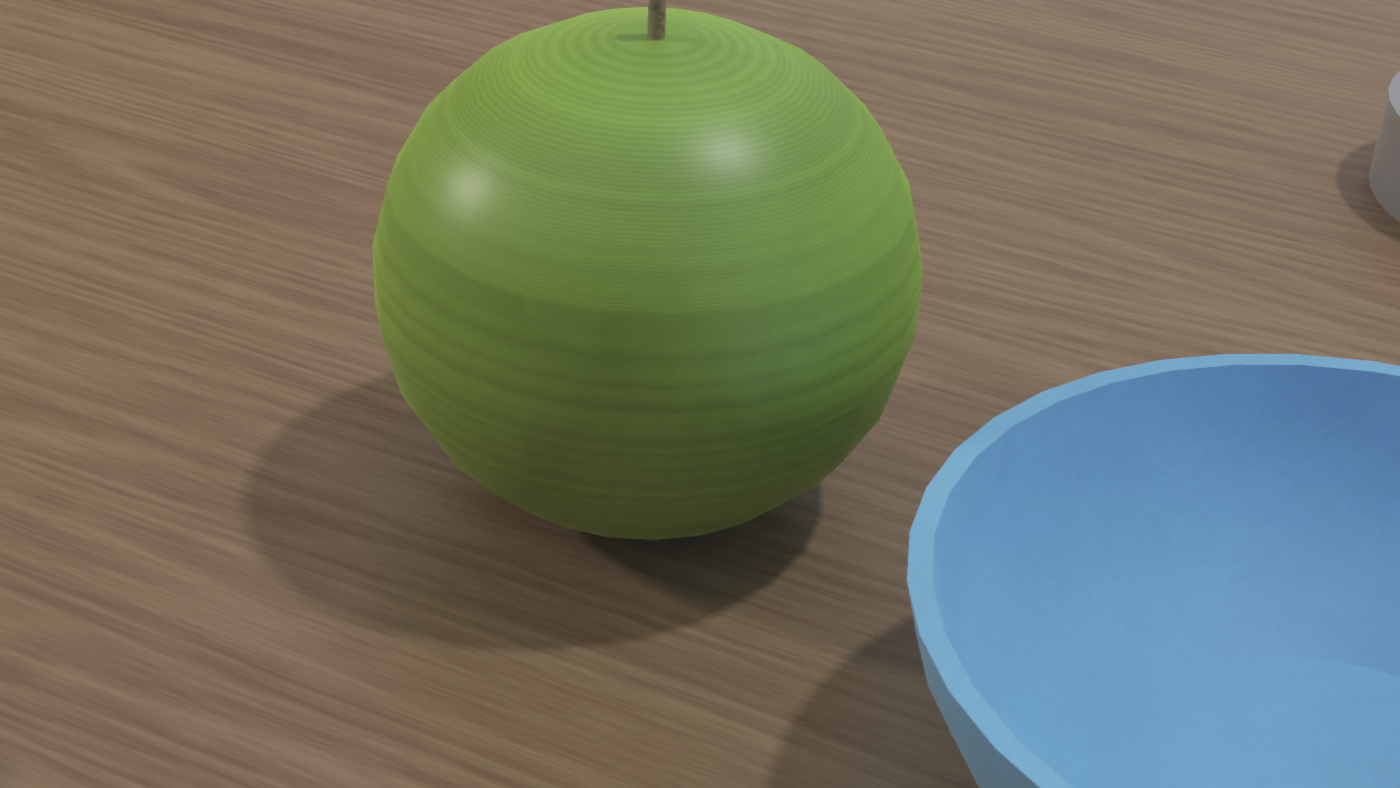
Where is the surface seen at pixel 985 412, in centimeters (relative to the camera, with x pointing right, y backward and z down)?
(4.7, -35.9, 0.3)

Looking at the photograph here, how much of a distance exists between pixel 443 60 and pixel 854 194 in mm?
204

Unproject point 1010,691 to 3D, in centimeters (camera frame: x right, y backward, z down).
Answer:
(4.0, -27.6, 3.8)

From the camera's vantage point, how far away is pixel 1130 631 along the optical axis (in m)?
0.296

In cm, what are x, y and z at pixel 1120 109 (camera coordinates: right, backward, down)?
(9.1, -46.7, -6.1)

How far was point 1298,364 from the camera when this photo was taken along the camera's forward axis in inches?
11.94

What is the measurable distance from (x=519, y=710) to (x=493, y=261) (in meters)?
0.060

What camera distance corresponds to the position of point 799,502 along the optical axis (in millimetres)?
334

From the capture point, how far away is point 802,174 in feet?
0.941

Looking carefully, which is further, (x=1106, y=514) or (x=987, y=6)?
(x=987, y=6)

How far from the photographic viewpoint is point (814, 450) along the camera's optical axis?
0.980 feet

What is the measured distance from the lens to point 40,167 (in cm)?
42.1

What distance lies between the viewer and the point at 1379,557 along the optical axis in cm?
30.4

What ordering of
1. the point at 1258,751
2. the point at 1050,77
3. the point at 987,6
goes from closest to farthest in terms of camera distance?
1. the point at 1258,751
2. the point at 1050,77
3. the point at 987,6

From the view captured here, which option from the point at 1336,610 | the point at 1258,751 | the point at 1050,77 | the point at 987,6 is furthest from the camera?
the point at 987,6

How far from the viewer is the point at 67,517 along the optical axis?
322mm

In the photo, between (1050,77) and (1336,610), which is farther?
(1050,77)

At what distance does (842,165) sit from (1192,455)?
0.213ft

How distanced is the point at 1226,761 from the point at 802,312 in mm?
80

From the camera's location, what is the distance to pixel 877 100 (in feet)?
1.528

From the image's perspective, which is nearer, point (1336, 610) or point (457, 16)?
point (1336, 610)

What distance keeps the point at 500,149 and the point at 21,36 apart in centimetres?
23.0

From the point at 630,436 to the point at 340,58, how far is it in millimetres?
215
